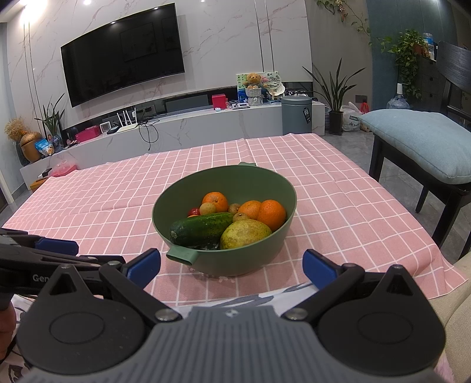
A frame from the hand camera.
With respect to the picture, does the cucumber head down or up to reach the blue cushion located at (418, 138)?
Up.
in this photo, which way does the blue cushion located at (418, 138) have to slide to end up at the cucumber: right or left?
Left.
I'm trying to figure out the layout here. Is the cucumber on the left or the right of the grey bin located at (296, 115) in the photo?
Left.
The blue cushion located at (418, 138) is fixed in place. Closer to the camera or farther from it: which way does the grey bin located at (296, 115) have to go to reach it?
Closer.
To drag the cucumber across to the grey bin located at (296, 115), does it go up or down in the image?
Up.
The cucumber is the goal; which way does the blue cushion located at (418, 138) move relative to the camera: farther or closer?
Closer.
